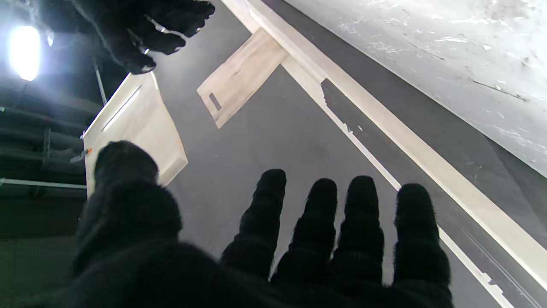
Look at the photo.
For this image, is the camera closer to the spot at (180, 71) or not, when compared with the spot at (322, 148)? True or false? False
More than 530 mm between the camera and the spot at (224, 71)? True or false? True
What's the camera depth reading for the spot at (443, 99)? A rough figure will do. About 420 mm from the camera.
distance camera the spot at (401, 151)
A rough figure will do. About 460 mm.
Checking: how far is the spot at (419, 102) from my camera right now? A rough figure will do. 459 mm.
Distance, the spot at (443, 99) to the spot at (230, 60)? A rough figure will do. Around 608 mm, point to point.
From the spot at (401, 151), how far is the spot at (322, 148)? A rough figure will do. I get 167 mm.
